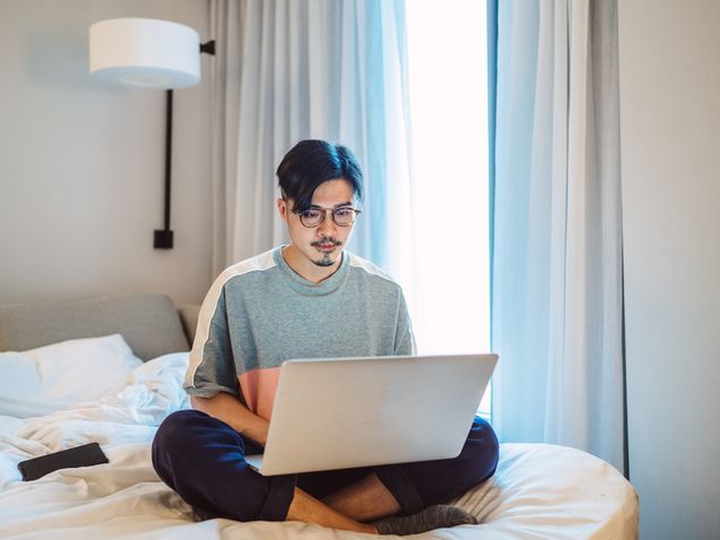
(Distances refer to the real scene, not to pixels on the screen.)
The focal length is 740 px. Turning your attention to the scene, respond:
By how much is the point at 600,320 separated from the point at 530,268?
255 millimetres

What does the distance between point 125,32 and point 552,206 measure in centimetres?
154

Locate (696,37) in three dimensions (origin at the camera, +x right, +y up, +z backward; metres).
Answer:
(0.78, 0.54, -1.71)

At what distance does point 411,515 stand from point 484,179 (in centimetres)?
132

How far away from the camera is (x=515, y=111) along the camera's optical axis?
2208 mm

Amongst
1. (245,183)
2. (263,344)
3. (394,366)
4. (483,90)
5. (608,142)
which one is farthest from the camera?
(245,183)

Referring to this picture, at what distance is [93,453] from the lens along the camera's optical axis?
63.1 inches

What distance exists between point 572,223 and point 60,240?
6.26 ft

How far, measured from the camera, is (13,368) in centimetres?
215

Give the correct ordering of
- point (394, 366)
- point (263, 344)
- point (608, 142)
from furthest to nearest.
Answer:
point (608, 142) → point (263, 344) → point (394, 366)

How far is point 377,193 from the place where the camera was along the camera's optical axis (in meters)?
2.64

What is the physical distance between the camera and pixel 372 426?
123 centimetres

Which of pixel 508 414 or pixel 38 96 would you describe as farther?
pixel 38 96

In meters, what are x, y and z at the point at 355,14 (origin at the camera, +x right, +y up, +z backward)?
(-0.02, 0.93, -2.68)

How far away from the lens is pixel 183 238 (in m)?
3.27

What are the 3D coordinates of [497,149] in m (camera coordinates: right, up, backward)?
(0.42, 0.37, -2.25)

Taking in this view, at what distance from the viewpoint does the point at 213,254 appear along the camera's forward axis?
3302mm

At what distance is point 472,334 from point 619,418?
2.04 ft

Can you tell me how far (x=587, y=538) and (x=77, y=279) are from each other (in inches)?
88.4

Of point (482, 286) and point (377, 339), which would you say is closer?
point (377, 339)

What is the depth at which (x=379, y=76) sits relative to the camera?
2636mm

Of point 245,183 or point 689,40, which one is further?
point 245,183

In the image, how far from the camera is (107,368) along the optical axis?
2.32 m
